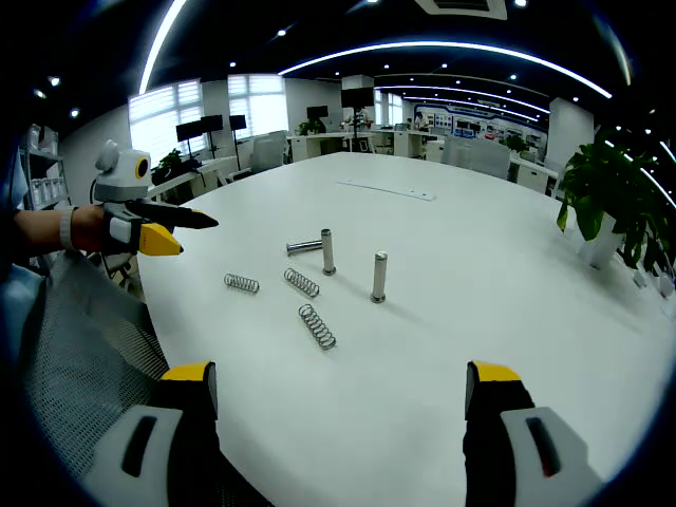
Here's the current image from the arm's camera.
measured depth of point (454,394) = 145 mm
line length point (223,374) to point (454,394) = 207 mm
point (307,88) rearward offset from point (223,374) = 4397 mm
point (346,207) camera distance = 472 mm
spatial distance point (432,187) to point (226,251) = 569 mm
